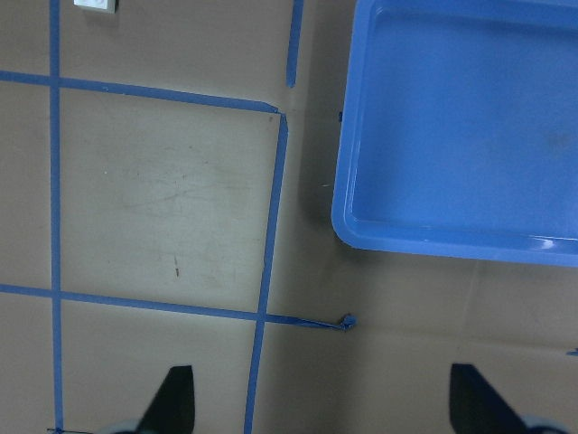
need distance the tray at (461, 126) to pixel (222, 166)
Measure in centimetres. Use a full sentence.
The 3D distance between the tray at (461, 126) and pixel (222, 166) comes to 25.7 centimetres.

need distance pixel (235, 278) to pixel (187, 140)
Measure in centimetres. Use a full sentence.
The 3D distance between pixel (235, 278) and pixel (187, 140) comes to 16.3 centimetres.

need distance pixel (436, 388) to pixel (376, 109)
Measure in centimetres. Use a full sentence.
The 3D distance between pixel (436, 388) and pixel (376, 109) comes to 34.7 centimetres.

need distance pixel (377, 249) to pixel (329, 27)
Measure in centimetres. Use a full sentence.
The 3D distance between pixel (377, 249) and pixel (329, 27) comes to 23.1 centimetres.

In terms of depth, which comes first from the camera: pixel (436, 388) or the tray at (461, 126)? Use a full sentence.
Comparing pixel (436, 388) and the tray at (461, 126), the smaller distance from the camera belongs to the tray at (461, 126).

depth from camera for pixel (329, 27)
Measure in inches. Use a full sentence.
In this image, the depth of pixel (329, 27) is roughly 16.5 inches.

